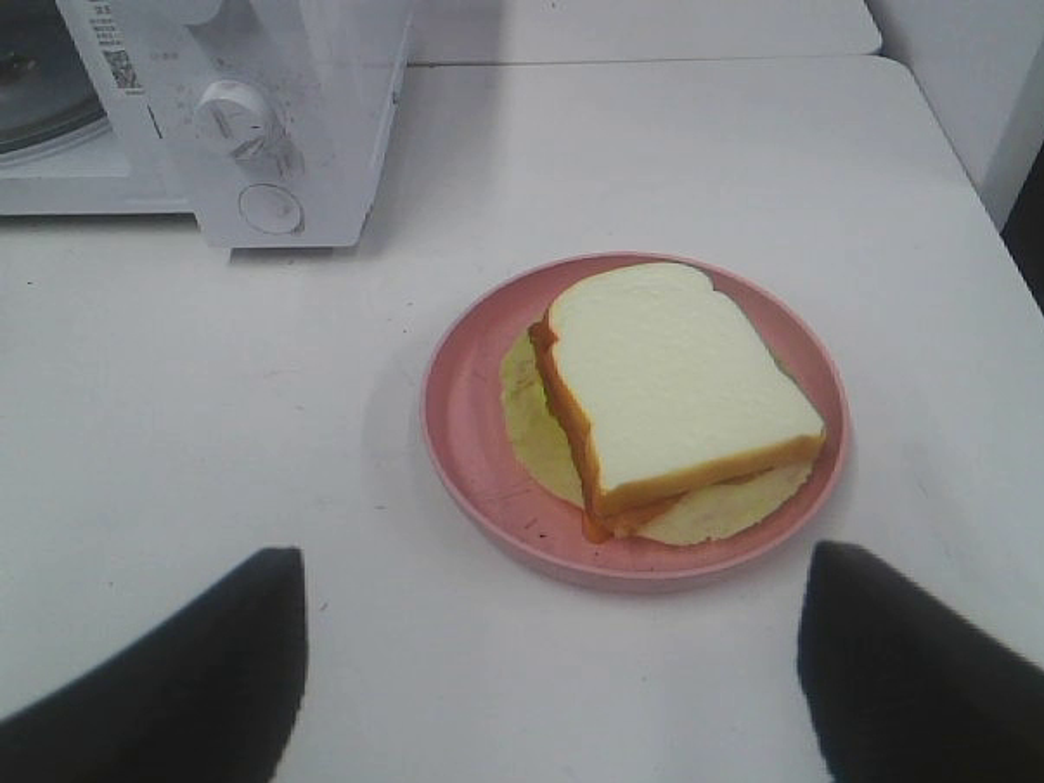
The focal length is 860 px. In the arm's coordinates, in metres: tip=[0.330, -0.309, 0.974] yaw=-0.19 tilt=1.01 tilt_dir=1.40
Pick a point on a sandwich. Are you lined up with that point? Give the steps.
Sandwich: pixel (676, 390)
Spot straight below the gripper: below the image
Error right in the image ~ 0.059 m
Error up in the image ~ 0.191 m
Image right, in the arm's axes = (cos(yaw), sin(yaw)) = (cos(-0.19), sin(-0.19)) = (0.982, -0.189)
Image up, in the arm's axes = (-sin(yaw), cos(yaw)) = (0.189, 0.982)
Move = error right * image right + error up * image up = 0.059 * (0.982, -0.189) + 0.191 * (0.189, 0.982) = (0.094, 0.176) m
Target = tip + move = (0.330, -0.309) + (0.094, 0.176) = (0.424, -0.133) m
Distance to move = sqrt(0.094**2 + 0.176**2) = 0.200 m
Lined up (within 0.02 m)? 0.200 >= 0.02, so no
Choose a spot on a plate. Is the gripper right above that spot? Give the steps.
Plate: pixel (459, 418)
Spot straight below the gripper: below the image
Error right in the image ~ -0.046 m
Error up in the image ~ 0.209 m
Image right, in the arm's axes = (cos(yaw), sin(yaw)) = (cos(-0.19), sin(-0.19)) = (0.982, -0.189)
Image up, in the arm's axes = (-sin(yaw), cos(yaw)) = (0.189, 0.982)
Move = error right * image right + error up * image up = -0.046 * (0.982, -0.189) + 0.209 * (0.189, 0.982) = (-0.006, 0.214) m
Target = tip + move = (0.330, -0.309) + (-0.006, 0.214) = (0.324, -0.095) m
Distance to move = sqrt((-0.006)**2 + 0.214**2) = 0.214 m
Lined up (within 0.02 m)? 0.214 >= 0.02, so no
